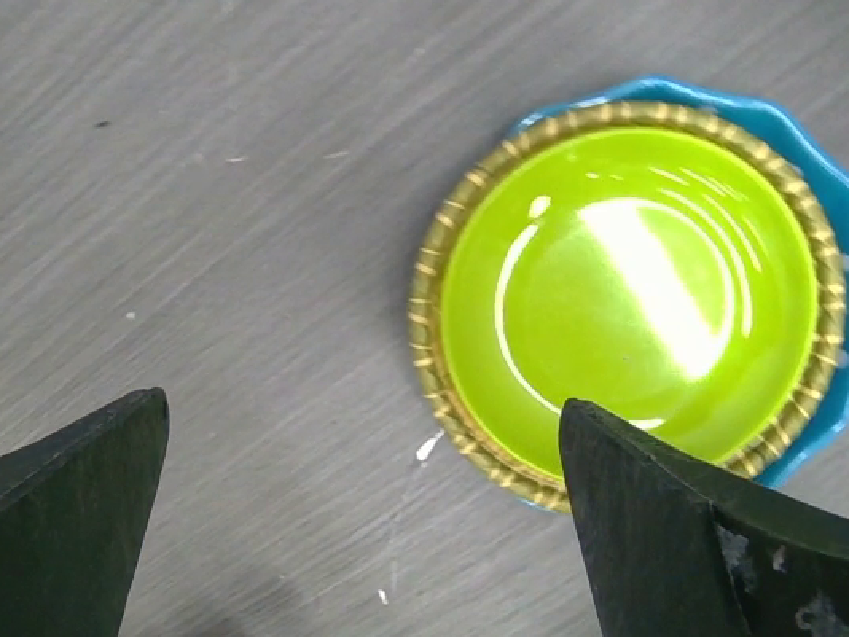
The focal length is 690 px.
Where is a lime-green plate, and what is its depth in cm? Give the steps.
Position in the image: (623, 282)
Endpoints: (431, 333), (834, 262)
Apparent span = sqrt((834 - 431)**2 + (333 - 262)**2) = 409 px
Real span ~ 16.6 cm
Distance from the camera = focal length * real span / apparent span = 690 * 16.6 / 409 = 28.0 cm
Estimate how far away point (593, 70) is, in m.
0.31
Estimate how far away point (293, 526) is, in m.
0.36
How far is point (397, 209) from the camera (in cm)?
32.6
